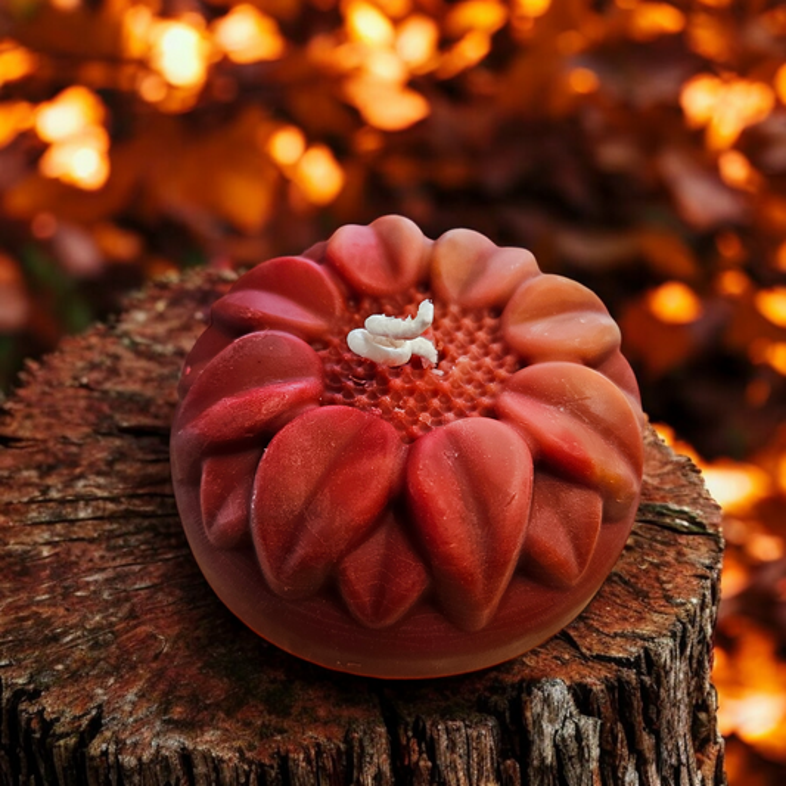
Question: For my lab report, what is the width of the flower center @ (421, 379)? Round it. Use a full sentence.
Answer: From the image, the width of the flower center @ (421, 379) is estimated at 3 centimeters.

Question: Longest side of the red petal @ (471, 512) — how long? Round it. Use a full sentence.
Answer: In real life, the red petal @ (471, 512) is about 3 centimeters long.

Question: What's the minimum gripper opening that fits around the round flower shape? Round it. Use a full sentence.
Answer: Measured across, the round flower shape comes to 7 centimeters.

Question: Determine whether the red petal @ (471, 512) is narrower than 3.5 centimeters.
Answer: Yes.

